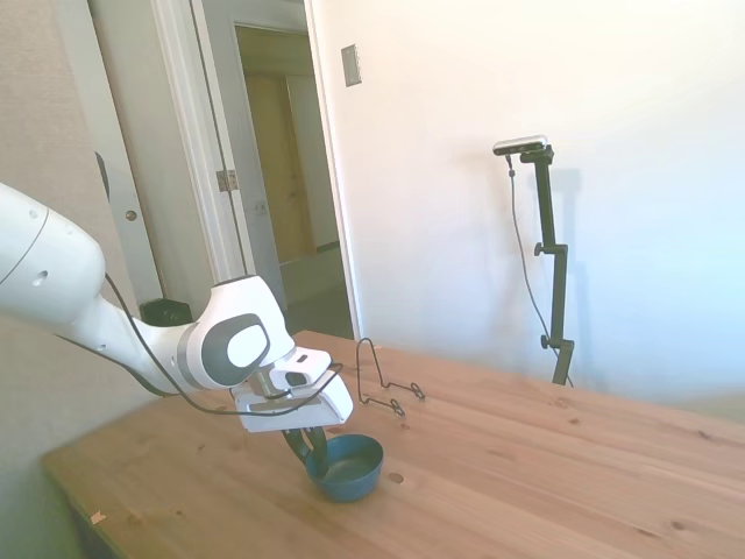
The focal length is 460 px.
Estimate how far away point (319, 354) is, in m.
0.702
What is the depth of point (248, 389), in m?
0.740
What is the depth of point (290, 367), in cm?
67.3
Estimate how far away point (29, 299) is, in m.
0.425
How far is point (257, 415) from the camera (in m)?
0.742
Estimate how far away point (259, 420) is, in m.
0.745
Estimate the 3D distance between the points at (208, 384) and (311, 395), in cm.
15.9
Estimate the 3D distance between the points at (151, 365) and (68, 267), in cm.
22.1
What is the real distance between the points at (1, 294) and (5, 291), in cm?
0.4
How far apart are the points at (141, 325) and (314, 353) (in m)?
0.245
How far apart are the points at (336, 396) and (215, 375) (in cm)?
18.2
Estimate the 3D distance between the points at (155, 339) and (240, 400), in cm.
17.8
